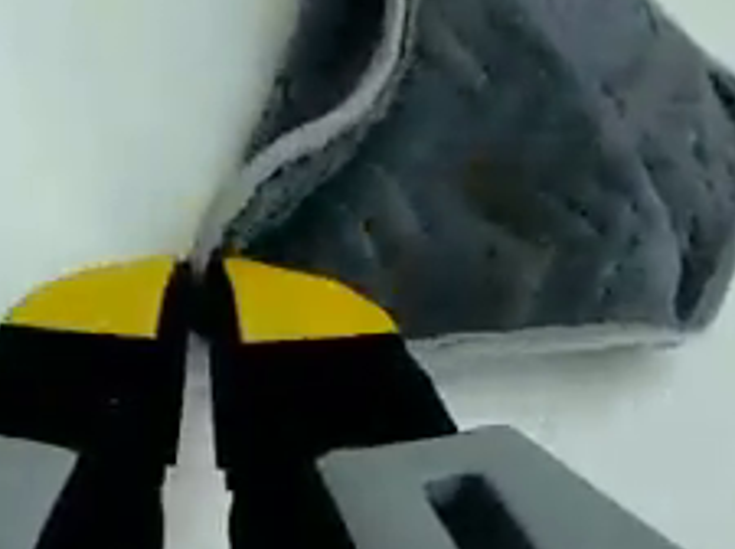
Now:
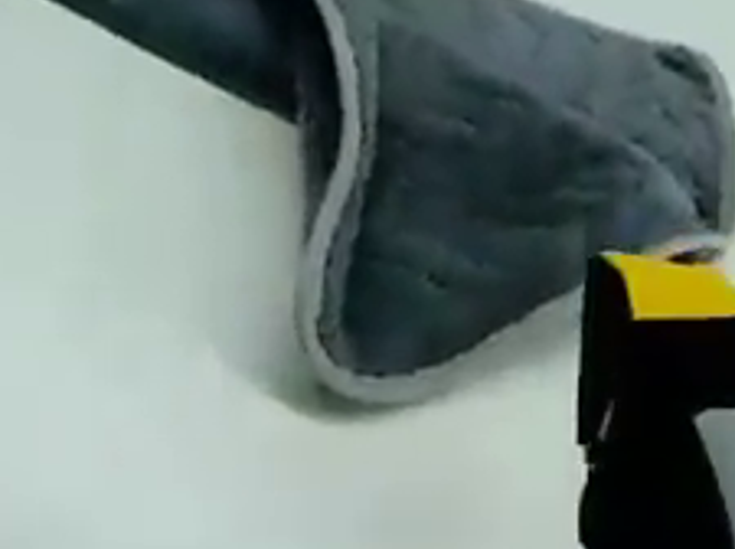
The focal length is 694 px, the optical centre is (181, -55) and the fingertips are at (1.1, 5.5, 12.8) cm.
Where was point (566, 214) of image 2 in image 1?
[540, 229]
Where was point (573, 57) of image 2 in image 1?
[626, 35]
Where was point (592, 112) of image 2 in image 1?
[623, 111]
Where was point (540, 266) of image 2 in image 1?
[489, 278]
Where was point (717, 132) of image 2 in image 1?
out of view
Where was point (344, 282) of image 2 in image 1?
[292, 204]
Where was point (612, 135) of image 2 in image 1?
[630, 151]
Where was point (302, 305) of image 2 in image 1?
[218, 206]
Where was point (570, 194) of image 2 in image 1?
[555, 206]
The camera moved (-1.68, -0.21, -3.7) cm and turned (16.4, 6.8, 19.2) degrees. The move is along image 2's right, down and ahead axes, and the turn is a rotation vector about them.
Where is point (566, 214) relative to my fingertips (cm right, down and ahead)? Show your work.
In image 1: (540, 229)
Lens distortion: too large to triangulate
Depth ≈ 17.8 cm
Right of the camera ≈ 11.8 cm
Down from the camera ≈ 8.3 cm
From the fingertips = (right, down, depth) − fingertips = (11.8, 8.3, 17.8) − (1.1, 5.5, 12.8) = (10.7, 2.8, 5.0) cm
Is that point where the fingertips would close? no
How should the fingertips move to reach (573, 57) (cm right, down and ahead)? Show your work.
In image 1: (626, 35)
Lens distortion: too large to triangulate
Depth ≈ 27.3 cm
Right of the camera ≈ 17.6 cm
Down from the camera ≈ 5.0 cm
From the fingertips = (right, down, depth) − fingertips = (17.6, 5.0, 27.3) − (1.1, 5.5, 12.8) = (16.5, -0.5, 14.5) cm
Is that point where the fingertips would close? no
